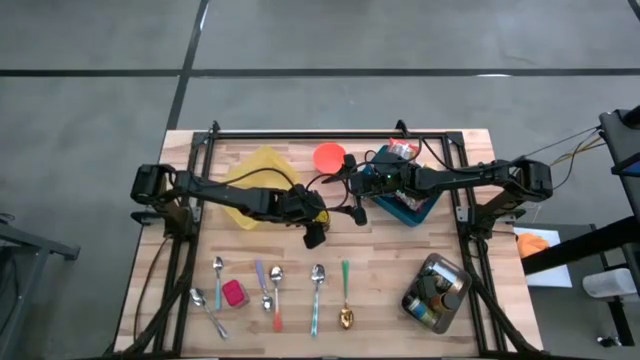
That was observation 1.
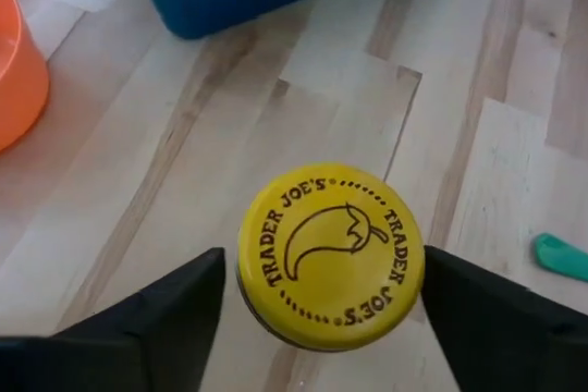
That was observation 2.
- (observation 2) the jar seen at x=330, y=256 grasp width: 4.7 cm
